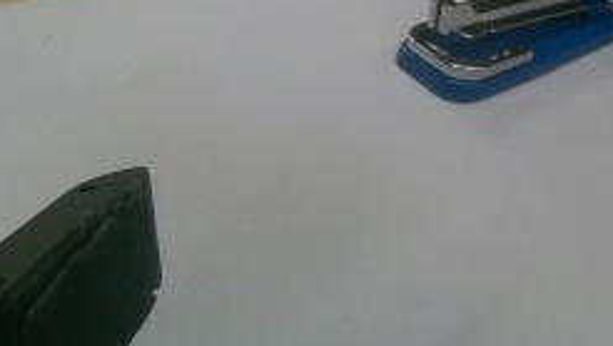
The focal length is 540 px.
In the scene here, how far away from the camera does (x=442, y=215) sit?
0.203 m

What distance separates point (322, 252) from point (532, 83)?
0.149 m

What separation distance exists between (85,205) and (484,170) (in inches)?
6.87

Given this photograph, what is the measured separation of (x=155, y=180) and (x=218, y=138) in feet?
0.111

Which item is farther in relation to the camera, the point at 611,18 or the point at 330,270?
the point at 611,18

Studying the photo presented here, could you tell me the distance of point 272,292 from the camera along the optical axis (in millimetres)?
181

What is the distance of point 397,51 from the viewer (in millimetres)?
285

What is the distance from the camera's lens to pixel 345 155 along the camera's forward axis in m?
0.230

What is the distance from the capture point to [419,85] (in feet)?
0.876

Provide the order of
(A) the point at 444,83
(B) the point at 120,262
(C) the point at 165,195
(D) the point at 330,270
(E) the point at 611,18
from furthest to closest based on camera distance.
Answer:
1. (E) the point at 611,18
2. (A) the point at 444,83
3. (C) the point at 165,195
4. (D) the point at 330,270
5. (B) the point at 120,262

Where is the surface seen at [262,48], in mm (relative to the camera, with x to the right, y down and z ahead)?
(-24, -69, 301)

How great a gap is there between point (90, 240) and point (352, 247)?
12.8 centimetres

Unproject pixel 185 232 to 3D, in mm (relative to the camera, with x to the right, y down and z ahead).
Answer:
(-44, 22, 202)

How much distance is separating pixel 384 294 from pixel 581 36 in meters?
0.197

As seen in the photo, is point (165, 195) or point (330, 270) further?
point (165, 195)

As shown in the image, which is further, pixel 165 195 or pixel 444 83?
pixel 444 83

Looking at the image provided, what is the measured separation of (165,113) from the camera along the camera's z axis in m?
0.259

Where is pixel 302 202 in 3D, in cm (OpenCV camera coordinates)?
(-0.1, 1.1, 21.0)

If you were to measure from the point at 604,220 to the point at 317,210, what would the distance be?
10.8cm

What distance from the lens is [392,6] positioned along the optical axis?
0.335m

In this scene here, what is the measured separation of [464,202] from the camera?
0.206 metres

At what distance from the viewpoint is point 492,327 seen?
16.7 centimetres

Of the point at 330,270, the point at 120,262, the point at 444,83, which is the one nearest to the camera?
the point at 120,262
